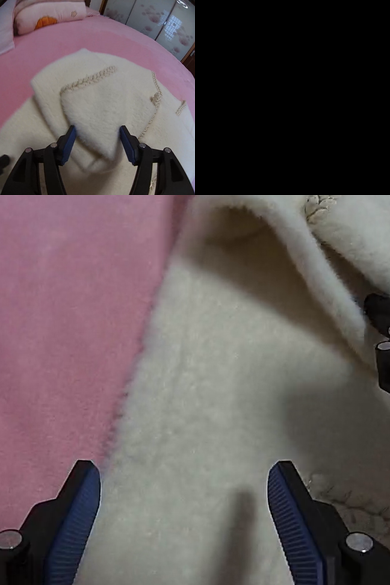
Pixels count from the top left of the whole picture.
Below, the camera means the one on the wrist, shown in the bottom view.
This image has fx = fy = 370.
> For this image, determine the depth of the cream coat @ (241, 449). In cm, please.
14.5 cm.
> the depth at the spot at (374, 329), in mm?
168 mm.
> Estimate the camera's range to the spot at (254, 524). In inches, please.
5.3 in.
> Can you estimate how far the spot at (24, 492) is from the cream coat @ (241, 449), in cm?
8.6 cm.
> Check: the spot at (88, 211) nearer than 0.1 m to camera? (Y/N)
N.
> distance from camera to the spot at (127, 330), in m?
0.161 m.
